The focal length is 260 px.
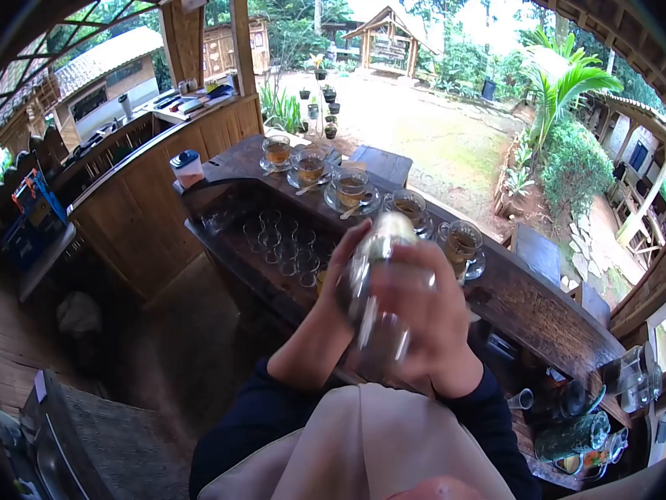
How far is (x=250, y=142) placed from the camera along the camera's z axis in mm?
820

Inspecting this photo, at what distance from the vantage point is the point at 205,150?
1286 mm

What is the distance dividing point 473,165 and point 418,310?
3.821 metres

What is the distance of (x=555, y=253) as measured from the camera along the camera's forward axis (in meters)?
0.918

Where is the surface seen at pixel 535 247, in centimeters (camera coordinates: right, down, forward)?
(98.0, -2.2, 94.7)

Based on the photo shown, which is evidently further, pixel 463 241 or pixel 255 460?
pixel 463 241

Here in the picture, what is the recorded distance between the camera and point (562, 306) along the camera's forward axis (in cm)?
45.2

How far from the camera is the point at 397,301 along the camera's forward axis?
157mm

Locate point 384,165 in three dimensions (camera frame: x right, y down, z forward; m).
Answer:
(0.262, -0.434, 1.239)

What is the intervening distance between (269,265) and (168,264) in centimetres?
116.7

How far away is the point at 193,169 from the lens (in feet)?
2.129

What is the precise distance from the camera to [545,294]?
478 mm

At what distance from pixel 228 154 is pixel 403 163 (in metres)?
0.881

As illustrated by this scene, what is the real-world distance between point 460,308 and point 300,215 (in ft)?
2.099

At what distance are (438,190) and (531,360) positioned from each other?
2606mm

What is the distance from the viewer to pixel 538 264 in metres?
0.869

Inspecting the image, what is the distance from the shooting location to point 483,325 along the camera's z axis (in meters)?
0.570

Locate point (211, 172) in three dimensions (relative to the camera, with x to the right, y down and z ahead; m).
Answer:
(-0.384, -0.249, 0.718)

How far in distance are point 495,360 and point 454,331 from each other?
0.533 meters
